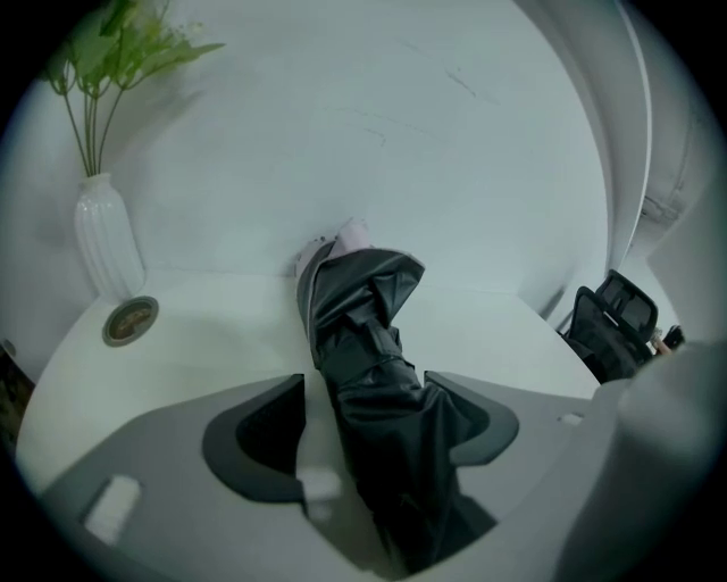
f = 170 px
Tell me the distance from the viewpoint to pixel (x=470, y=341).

Approx. 0.166 metres

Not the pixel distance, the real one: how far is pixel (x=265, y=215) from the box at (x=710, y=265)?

No box in view, so I can't say.

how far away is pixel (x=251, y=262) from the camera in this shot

Approx. 0.176 metres

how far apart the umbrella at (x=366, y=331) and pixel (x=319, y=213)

Approx. 0.136 metres

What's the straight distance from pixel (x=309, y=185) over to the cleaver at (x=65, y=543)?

I can't spot any cleaver.

